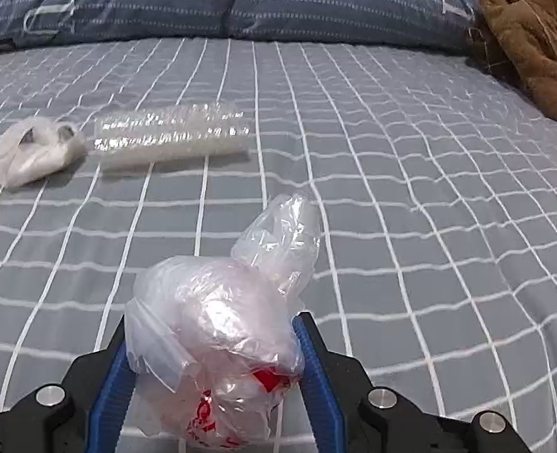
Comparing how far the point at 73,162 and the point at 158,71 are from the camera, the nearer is the point at 73,162.
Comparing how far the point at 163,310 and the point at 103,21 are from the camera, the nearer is the point at 163,310.
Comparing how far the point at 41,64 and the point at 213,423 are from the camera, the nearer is the point at 213,423.
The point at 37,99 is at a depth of 0.48m.
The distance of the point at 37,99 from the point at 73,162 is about 0.26m.
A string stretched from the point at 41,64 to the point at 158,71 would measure 0.31m.
